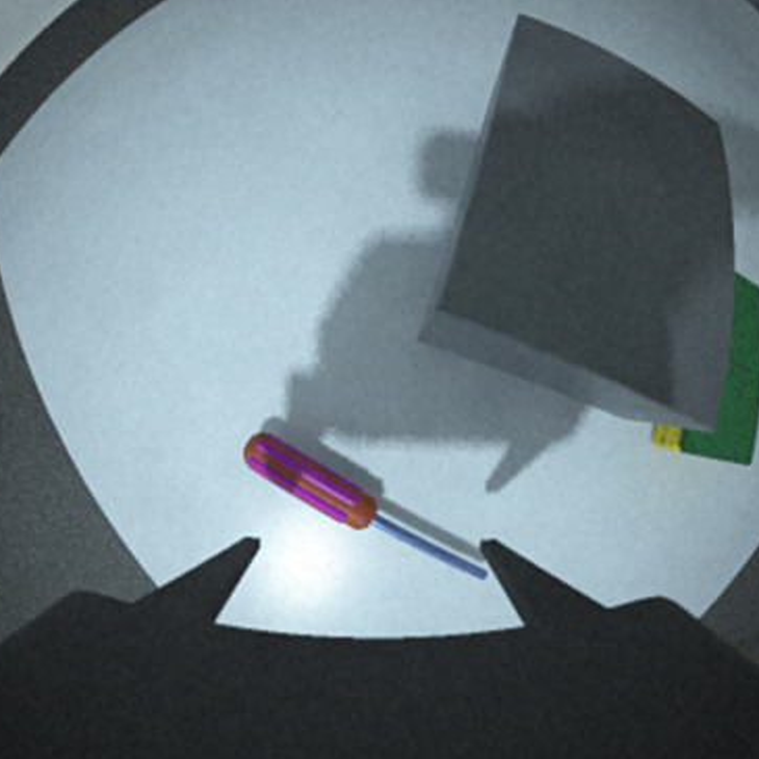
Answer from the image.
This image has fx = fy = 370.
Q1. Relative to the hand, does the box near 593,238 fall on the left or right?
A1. right

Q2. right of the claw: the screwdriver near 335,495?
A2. No

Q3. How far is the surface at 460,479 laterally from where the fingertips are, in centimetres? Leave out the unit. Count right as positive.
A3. +3.8

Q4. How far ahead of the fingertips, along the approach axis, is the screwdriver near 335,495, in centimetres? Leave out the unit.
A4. 1.3

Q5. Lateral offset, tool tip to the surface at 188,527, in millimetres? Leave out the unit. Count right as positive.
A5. -89

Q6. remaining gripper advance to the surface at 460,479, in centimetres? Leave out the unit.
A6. 2.6

